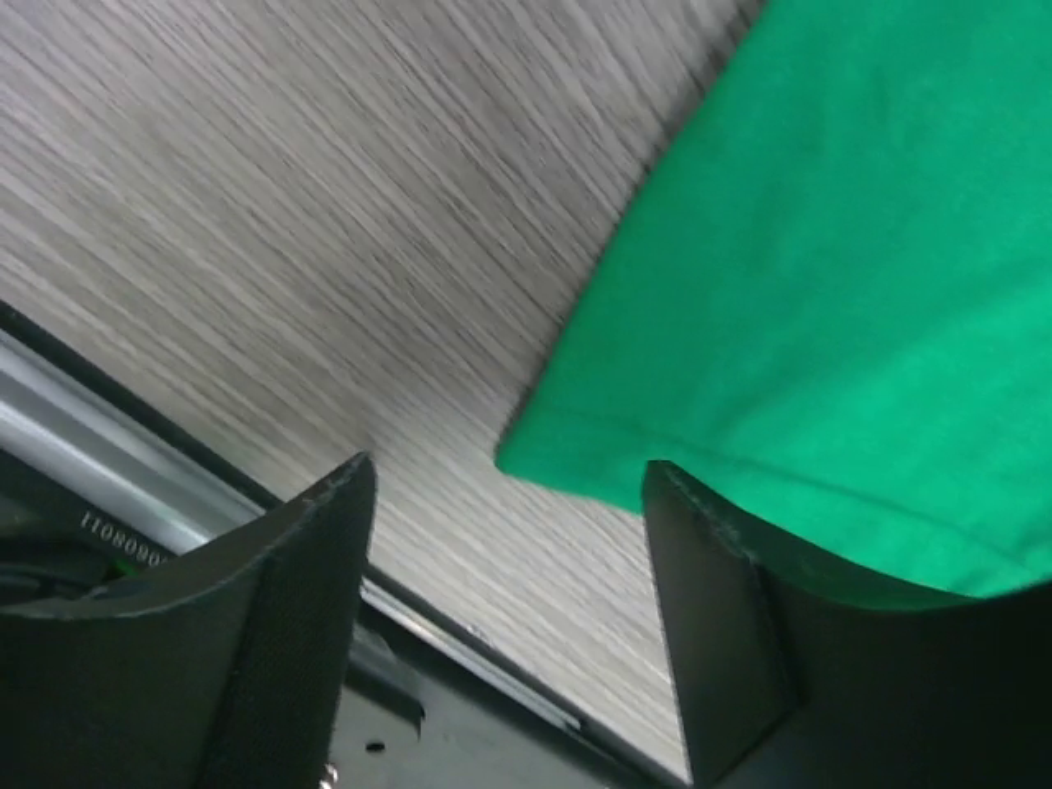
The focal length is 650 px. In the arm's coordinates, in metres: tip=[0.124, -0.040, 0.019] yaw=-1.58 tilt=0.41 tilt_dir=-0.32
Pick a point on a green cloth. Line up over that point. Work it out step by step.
Green cloth: pixel (812, 321)
Going straight down, the gripper lands at: (508, 454)
Error right in the image ≈ 0.070 m
Error up in the image ≈ 0.033 m
Image right, in the arm's axes = (cos(yaw), sin(yaw)) = (cos(-1.58), sin(-1.58)) = (-0.009, -1.000)
Image up, in the arm's axes = (-sin(yaw), cos(yaw)) = (1.000, -0.009)
Move = error right × image right + error up × image up = 0.070 × (-0.009, -1.000) + 0.033 × (1.000, -0.009) = (0.032, -0.070) m
New position = tip + move = (0.124, -0.040) + (0.032, -0.070) = (0.156, -0.110) m
Length of the move = √(0.032² + (-0.070)²) = 0.077 m
Lined up to begin with (within 0.02 m)? 0.077 ≥ 0.02, so no
